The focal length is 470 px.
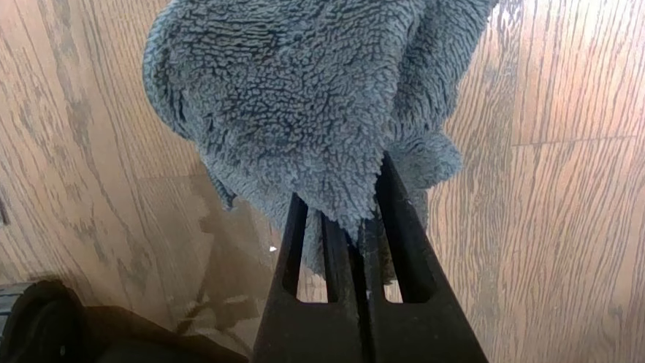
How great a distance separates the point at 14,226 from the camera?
500 millimetres

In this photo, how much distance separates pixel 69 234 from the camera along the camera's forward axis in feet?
1.658

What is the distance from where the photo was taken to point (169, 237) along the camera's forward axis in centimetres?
50.8

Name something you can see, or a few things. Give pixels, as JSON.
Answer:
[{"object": "cloth", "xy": [319, 54]}]

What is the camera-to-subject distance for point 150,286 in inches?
21.00

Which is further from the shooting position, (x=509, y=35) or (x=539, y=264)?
(x=539, y=264)

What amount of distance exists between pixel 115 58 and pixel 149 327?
0.317 metres

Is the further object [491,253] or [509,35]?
[491,253]

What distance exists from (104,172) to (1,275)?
192 millimetres

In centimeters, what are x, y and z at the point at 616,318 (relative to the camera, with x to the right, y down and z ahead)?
(34.9, 16.3, 56.6)

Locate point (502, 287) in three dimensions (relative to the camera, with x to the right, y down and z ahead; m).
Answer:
(0.203, 0.119, 0.536)

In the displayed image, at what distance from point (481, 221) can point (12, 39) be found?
0.495m

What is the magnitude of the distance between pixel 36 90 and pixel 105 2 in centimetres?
11.4

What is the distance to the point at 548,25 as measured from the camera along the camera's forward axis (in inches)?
16.75

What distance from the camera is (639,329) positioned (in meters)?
0.576

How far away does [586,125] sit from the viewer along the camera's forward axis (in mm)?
465

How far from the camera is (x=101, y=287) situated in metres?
0.534

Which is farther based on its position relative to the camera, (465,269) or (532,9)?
(465,269)
